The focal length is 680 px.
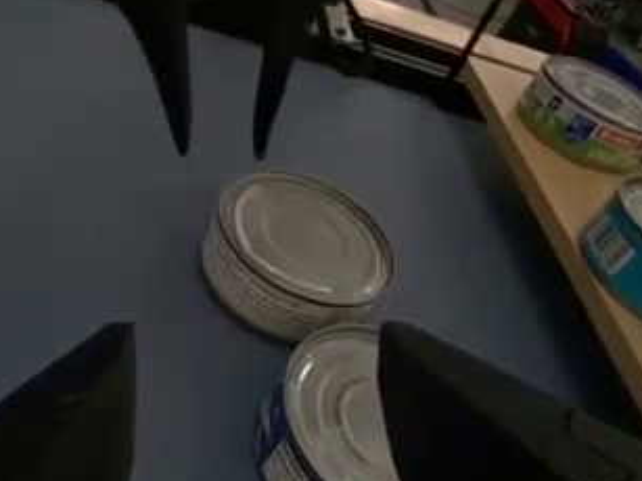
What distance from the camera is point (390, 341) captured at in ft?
0.346

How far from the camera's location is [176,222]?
0.325 m

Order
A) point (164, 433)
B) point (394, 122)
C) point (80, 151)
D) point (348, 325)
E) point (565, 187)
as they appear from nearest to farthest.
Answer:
point (164, 433) → point (348, 325) → point (80, 151) → point (565, 187) → point (394, 122)

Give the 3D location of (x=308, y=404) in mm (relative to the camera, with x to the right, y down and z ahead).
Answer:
(-5, 57, 241)

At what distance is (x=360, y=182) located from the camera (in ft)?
1.384

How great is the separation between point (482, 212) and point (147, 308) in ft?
0.815

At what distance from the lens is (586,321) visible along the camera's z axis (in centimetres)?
41.3

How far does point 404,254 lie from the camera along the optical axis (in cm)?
38.6

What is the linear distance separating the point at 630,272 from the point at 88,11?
35.5cm

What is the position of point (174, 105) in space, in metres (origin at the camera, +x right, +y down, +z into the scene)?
(-0.061, -0.056, 0.277)

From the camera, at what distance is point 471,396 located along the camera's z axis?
0.083 m

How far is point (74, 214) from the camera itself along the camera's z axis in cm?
29.9

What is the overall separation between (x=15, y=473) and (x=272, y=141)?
36.7cm

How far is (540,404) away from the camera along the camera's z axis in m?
0.082

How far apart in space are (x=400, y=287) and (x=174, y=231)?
0.120 m

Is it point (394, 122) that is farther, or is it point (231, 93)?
point (394, 122)

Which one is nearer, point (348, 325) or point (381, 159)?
point (348, 325)
